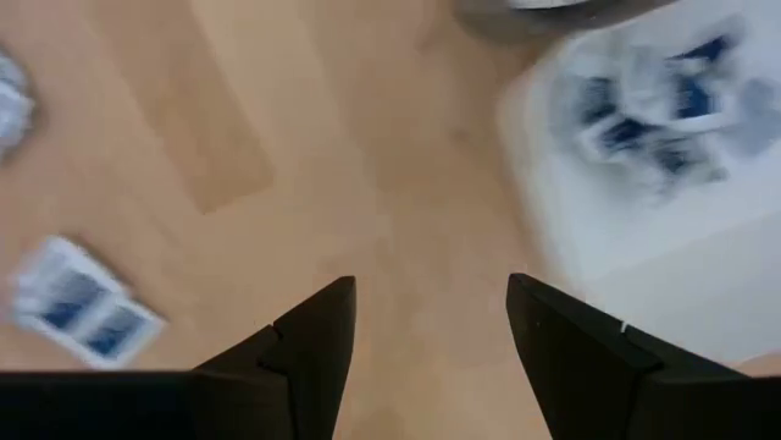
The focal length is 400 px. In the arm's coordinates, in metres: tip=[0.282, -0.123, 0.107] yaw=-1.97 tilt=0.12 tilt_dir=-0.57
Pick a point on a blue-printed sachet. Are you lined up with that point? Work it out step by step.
Blue-printed sachet: pixel (84, 314)
Where the gripper would land: (406, 206)
Error right in the picture: about -0.181 m
Error up in the picture: about -0.061 m
Picture right, in the arm's axes = (cos(yaw), sin(yaw)) = (cos(-1.97), sin(-1.97)) = (-0.389, -0.921)
Picture up, in the arm's axes = (-sin(yaw), cos(yaw)) = (0.921, -0.389)
Move = error right * picture right + error up * picture up = -0.181 * (-0.389, -0.921) + (-0.061) * (0.921, -0.389) = (0.014, 0.190) m
New position = tip + move = (0.282, -0.123) + (0.014, 0.190) = (0.296, 0.067) m
Distance to move = sqrt(0.014^2 + 0.190^2) = 0.191 m
Lined up (within 0.02 m)? 0.191 >= 0.02, so no
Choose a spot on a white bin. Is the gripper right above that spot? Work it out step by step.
White bin: pixel (646, 110)
Where the gripper would land: (406, 206)
Error right in the picture: about 0.122 m
Error up in the picture: about 0.051 m
Picture right, in the arm's axes = (cos(yaw), sin(yaw)) = (cos(-1.97), sin(-1.97)) = (-0.389, -0.921)
Picture up, in the arm's axes = (-sin(yaw), cos(yaw)) = (0.921, -0.389)
Move = error right * picture right + error up * picture up = 0.122 * (-0.389, -0.921) + 0.051 * (0.921, -0.389) = (0.000, -0.132) m
New position = tip + move = (0.282, -0.123) + (0.000, -0.132) = (0.282, -0.255) m
Distance to move = sqrt(0.000^2 + (-0.132)^2) = 0.132 m
Lined up (within 0.02 m)? 0.132 >= 0.02, so no
